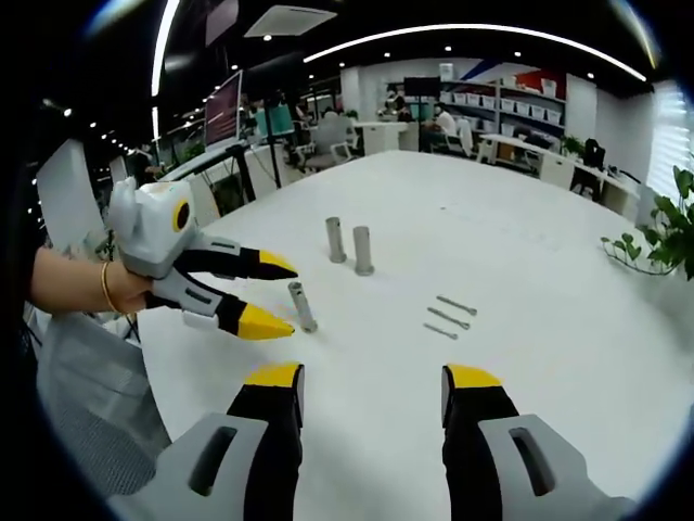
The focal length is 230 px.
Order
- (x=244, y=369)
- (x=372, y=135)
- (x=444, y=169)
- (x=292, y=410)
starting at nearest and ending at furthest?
(x=292, y=410)
(x=244, y=369)
(x=444, y=169)
(x=372, y=135)

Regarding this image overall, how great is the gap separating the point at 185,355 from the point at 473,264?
0.404 meters

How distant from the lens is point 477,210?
44.8 cm

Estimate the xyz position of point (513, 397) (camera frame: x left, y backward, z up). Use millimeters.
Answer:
(-139, -150, -122)

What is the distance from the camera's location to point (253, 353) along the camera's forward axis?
0.698 feet

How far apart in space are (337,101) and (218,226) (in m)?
6.133

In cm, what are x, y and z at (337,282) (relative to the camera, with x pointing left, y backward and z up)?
(3.1, -29.6, -2.3)

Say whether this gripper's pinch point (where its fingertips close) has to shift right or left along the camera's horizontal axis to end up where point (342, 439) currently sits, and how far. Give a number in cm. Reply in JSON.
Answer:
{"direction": "left", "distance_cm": 2.0}

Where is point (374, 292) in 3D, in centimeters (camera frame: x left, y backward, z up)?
(-1.6, -27.7, -3.3)

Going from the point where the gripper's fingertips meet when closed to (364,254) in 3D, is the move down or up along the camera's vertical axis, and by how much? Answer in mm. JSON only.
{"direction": "up", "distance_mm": 75}

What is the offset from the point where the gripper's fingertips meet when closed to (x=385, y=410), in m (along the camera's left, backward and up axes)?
(-0.016, -0.038, -0.059)

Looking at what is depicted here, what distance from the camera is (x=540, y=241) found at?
0.341 m

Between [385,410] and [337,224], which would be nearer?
[385,410]

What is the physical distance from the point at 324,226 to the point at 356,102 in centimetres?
581.1

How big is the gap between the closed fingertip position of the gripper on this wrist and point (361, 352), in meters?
0.090

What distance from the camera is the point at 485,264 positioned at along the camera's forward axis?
303mm

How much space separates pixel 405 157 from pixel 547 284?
0.791 meters

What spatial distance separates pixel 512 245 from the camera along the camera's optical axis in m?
0.335

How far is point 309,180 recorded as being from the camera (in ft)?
2.232

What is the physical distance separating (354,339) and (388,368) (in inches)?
1.89

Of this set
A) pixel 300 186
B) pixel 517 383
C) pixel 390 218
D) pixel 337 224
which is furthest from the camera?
pixel 300 186

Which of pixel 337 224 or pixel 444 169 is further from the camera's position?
pixel 444 169

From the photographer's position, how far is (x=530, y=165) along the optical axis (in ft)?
9.395

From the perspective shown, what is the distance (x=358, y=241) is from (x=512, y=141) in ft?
10.526

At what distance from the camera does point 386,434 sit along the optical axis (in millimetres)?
146

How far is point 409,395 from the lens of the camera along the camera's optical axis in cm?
17.3

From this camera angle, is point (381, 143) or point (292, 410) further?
point (381, 143)
